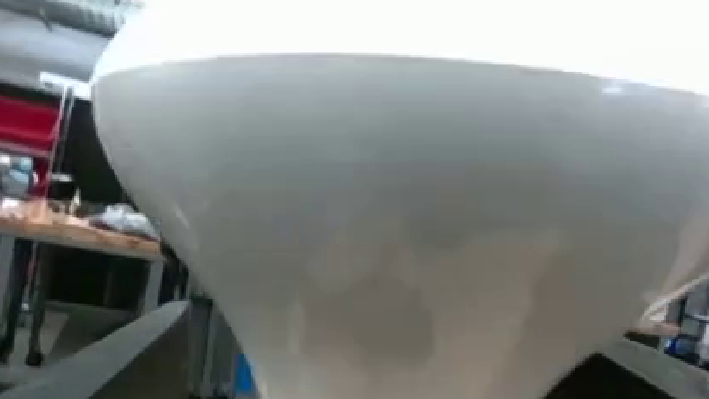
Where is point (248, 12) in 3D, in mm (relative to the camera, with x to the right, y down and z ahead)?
(-11, -19, 58)

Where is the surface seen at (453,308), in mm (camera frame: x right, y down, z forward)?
(11, 13, 65)

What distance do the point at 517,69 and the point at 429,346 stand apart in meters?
0.03

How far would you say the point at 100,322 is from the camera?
268.3 cm

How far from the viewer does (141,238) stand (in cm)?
199.3

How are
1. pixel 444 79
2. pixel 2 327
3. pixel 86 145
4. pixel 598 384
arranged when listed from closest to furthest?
pixel 444 79, pixel 598 384, pixel 2 327, pixel 86 145

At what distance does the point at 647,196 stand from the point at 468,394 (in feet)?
0.11

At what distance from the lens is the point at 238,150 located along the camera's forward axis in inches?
2.34

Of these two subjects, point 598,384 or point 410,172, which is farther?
point 598,384

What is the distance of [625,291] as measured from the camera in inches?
2.62

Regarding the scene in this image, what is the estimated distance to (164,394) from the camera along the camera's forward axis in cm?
8.6

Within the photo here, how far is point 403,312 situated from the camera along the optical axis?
6.6cm

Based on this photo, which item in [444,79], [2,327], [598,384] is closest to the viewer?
[444,79]

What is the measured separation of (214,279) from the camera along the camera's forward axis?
74 mm

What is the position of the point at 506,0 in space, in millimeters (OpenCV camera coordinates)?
(15, -19, 56)

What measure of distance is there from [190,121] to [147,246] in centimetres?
202.4

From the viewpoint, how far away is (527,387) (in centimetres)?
7.5

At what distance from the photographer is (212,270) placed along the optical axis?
0.07 metres

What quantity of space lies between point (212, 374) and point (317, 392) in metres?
0.30

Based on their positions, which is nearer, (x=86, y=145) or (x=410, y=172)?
(x=410, y=172)

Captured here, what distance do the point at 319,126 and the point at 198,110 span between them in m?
0.01

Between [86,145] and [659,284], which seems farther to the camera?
[86,145]
